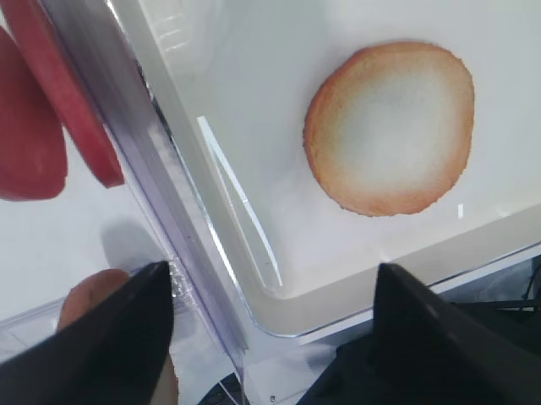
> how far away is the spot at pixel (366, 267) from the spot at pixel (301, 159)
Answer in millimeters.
92
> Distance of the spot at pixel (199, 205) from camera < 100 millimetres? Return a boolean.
false
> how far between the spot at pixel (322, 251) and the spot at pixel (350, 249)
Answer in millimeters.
19
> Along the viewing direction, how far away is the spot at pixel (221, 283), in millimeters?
256
